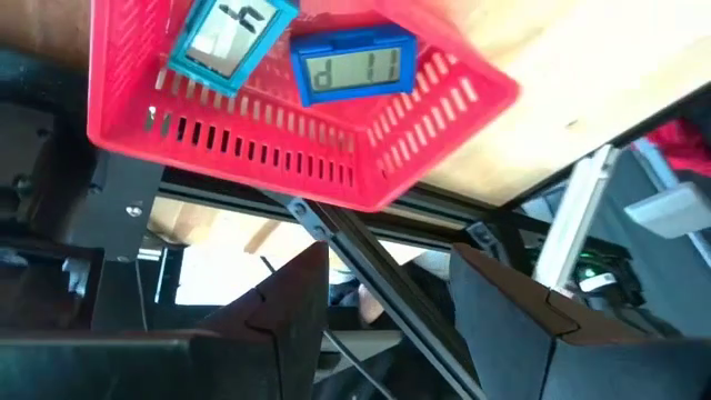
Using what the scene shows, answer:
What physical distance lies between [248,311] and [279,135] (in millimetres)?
154

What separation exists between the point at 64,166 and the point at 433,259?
33.9 centimetres

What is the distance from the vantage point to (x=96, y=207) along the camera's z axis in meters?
0.246

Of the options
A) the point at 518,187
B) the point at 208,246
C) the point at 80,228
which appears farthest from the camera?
the point at 208,246

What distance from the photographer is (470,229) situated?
341 mm

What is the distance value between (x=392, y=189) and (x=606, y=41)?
14.7 centimetres

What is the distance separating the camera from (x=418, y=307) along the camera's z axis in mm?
235

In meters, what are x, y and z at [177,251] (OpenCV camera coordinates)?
(-0.189, 0.051, 0.376)

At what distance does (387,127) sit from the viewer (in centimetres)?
21.7

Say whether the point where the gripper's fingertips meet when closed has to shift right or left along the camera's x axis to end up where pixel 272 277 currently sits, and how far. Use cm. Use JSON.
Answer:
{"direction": "left", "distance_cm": 2.9}

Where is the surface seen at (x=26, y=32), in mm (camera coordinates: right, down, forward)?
(-153, -78, 165)

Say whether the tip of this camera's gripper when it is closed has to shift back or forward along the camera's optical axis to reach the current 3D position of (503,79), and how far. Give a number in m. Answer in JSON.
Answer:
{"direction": "forward", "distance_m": 0.035}

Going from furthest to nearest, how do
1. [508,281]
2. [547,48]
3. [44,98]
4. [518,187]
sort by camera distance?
[518,187] → [547,48] → [44,98] → [508,281]

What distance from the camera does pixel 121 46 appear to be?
13.0 centimetres

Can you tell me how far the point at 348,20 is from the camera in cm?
17.6

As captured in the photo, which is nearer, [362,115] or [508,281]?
[508,281]

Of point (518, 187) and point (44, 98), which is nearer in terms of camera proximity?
point (44, 98)

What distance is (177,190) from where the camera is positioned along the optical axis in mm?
249

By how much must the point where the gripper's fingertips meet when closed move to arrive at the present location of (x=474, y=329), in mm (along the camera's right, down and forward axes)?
(19, 12, -21)

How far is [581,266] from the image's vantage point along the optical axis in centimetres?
48.4

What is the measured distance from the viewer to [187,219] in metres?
0.319

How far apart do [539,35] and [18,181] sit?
26.2 centimetres

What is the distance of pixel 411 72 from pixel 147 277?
17.40 inches

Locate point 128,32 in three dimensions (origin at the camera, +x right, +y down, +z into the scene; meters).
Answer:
(-0.084, -0.062, 0.130)

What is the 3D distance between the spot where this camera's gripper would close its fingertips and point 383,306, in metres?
0.142

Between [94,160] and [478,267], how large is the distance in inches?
8.42

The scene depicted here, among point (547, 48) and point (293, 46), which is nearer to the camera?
point (293, 46)
